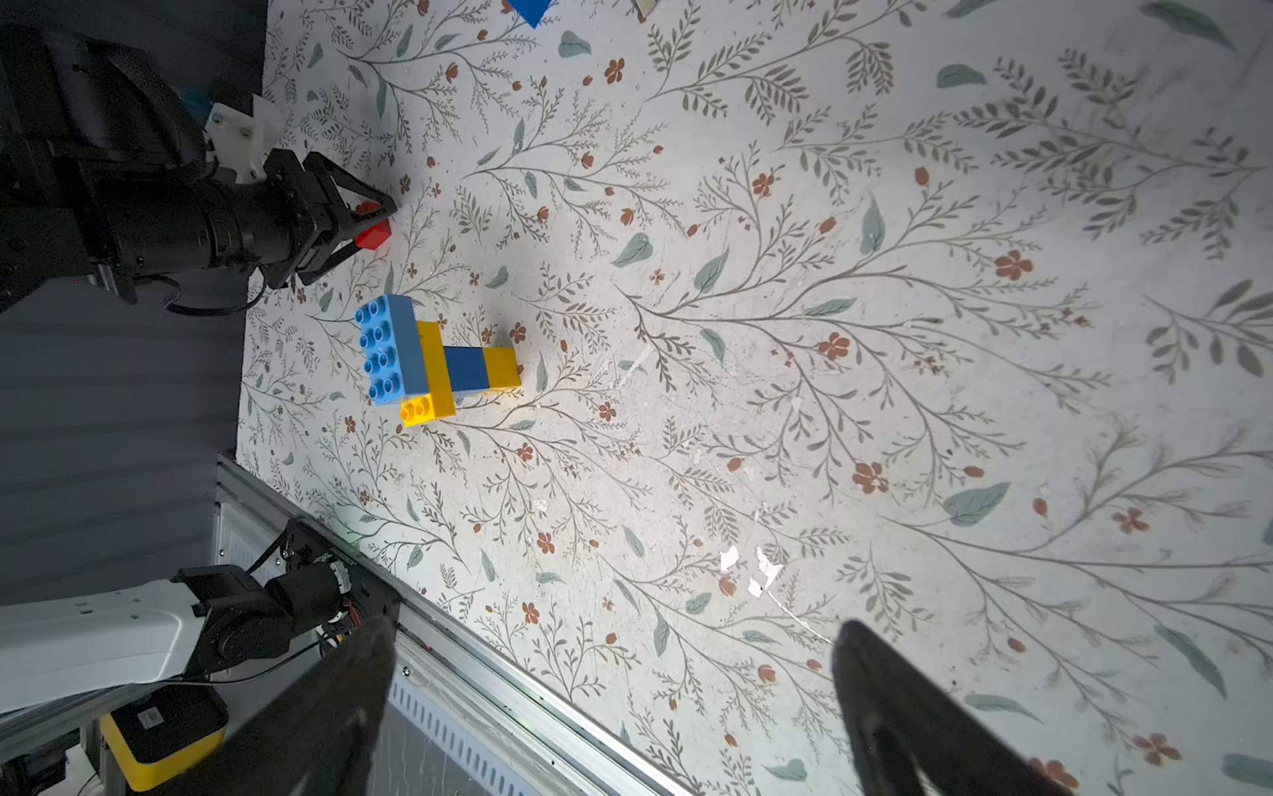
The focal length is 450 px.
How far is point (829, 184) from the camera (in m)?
0.270
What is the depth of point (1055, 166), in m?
0.223
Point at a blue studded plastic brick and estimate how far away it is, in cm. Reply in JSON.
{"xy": [386, 316], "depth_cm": 28.8}
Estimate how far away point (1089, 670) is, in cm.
22.6
